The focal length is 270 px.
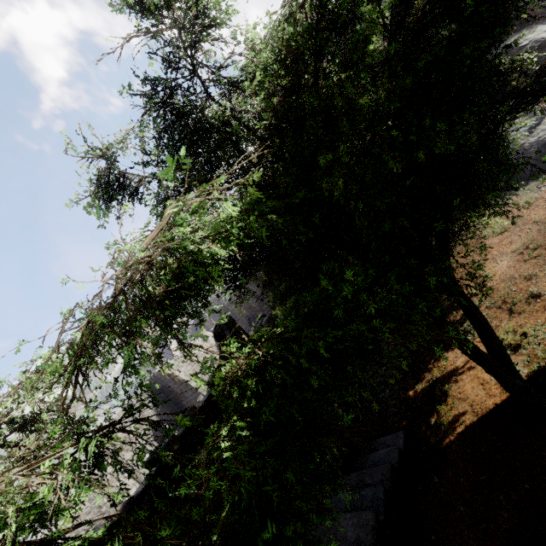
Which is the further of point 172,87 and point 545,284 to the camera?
point 545,284

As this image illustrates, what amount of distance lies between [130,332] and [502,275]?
13.4m

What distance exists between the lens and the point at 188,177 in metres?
5.40

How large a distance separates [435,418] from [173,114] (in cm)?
1084

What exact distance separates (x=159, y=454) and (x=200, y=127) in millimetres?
4768

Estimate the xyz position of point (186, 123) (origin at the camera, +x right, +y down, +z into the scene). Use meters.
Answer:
(-1.42, -2.46, 4.48)

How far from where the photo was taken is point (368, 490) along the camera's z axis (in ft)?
24.9

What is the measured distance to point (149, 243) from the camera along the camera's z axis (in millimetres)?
2172

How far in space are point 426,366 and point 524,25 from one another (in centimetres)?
1978

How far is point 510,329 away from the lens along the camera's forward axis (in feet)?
28.4

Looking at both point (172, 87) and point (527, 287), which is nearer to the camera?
point (172, 87)

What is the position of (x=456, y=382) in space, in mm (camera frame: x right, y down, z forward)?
(6066, 3617, 9008)

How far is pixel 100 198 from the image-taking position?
215 inches

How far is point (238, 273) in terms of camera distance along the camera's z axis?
6254mm

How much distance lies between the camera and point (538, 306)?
8641 millimetres

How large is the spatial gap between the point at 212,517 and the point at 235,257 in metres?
4.21

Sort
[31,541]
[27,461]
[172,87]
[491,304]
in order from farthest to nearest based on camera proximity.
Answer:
[491,304], [172,87], [27,461], [31,541]

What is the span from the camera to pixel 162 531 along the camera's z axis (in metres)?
2.05

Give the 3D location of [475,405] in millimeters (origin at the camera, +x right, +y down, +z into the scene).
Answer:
(5949, 3895, 8016)

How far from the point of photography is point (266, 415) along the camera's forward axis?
8.52ft

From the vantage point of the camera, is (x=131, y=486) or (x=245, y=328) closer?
(x=131, y=486)

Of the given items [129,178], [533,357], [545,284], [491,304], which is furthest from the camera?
[491,304]

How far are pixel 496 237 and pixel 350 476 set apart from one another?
39.4 ft
